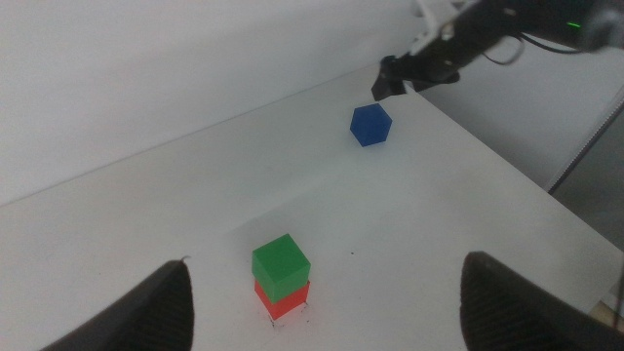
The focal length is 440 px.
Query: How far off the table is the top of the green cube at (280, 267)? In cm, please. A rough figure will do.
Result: 11
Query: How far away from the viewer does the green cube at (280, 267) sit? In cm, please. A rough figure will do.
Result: 50
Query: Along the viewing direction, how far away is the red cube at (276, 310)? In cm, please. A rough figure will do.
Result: 55
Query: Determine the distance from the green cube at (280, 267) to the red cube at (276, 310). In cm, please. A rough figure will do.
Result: 8
